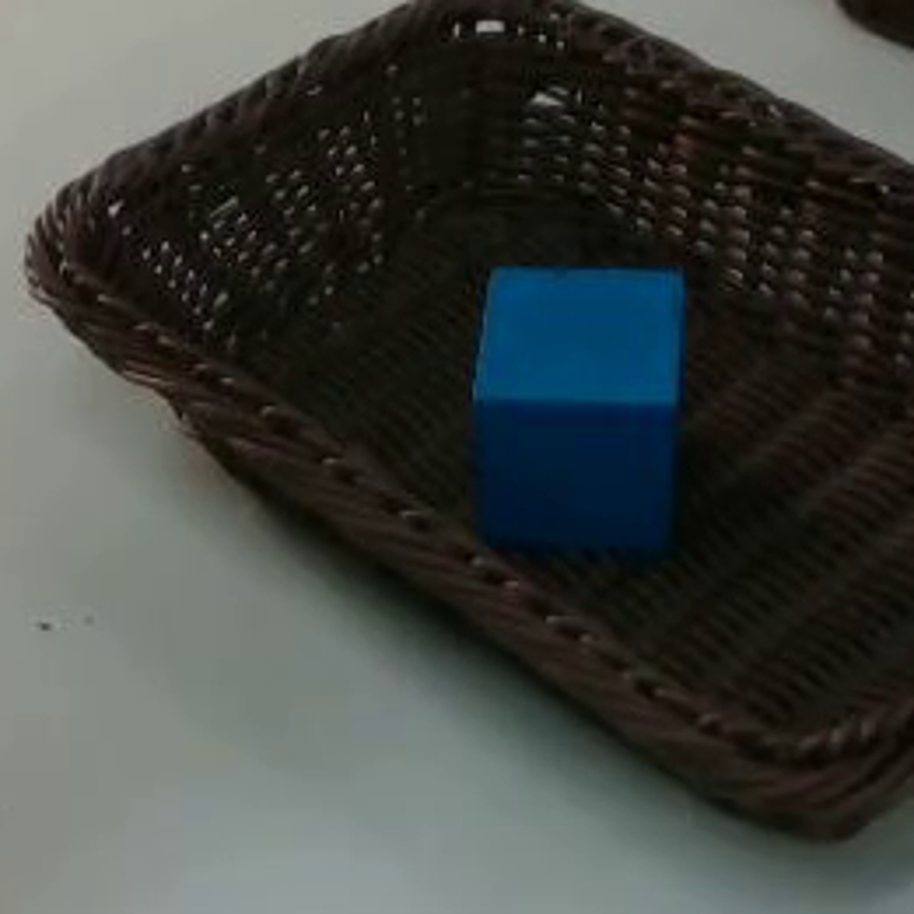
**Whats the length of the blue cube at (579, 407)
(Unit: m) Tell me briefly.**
About 0.07 m.

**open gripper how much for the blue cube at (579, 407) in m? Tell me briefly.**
About 0.05 m across.

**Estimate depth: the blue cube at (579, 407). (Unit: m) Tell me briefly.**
That's 0.51 m.

